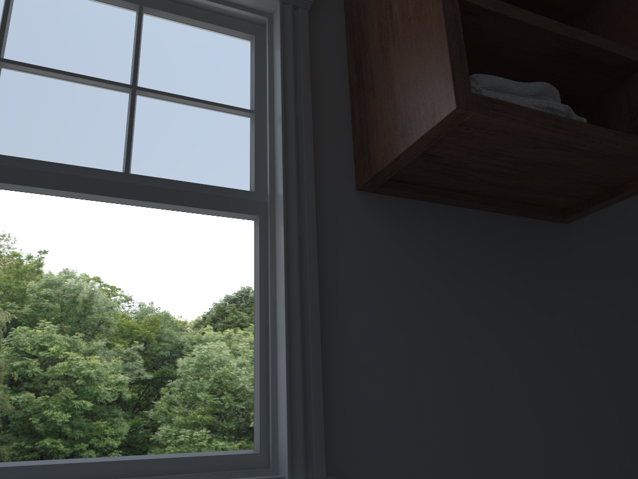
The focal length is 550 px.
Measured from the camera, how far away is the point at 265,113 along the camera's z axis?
1276mm

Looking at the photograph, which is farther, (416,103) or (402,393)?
(402,393)

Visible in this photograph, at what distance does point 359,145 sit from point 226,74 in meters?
2.18

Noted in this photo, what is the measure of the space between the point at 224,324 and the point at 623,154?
13026mm

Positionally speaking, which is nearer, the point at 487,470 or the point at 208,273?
the point at 487,470

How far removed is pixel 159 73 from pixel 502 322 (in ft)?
8.07

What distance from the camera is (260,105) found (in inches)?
50.3

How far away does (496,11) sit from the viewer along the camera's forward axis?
1091 mm

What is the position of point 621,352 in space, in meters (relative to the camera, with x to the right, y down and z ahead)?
(0.78, 0.29, 1.42)

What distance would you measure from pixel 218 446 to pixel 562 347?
1217 centimetres

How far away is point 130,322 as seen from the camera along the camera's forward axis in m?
13.1

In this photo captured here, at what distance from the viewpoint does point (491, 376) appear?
4.02 feet

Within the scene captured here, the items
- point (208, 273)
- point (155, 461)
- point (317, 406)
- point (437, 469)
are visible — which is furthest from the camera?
point (208, 273)

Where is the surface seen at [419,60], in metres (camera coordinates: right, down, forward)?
(0.19, -0.34, 1.04)

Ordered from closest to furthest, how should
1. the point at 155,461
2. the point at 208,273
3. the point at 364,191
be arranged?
the point at 155,461
the point at 364,191
the point at 208,273

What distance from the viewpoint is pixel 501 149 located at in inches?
43.8

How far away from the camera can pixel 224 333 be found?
13.5 metres

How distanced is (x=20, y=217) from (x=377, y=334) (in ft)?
45.5

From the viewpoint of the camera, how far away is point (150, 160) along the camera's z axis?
9.39 feet

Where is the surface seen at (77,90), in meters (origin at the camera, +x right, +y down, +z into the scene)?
(-1.25, -0.77, 2.85)

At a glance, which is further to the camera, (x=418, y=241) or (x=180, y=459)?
(x=418, y=241)

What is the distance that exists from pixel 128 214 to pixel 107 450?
5644 millimetres

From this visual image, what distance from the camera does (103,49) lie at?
297 cm
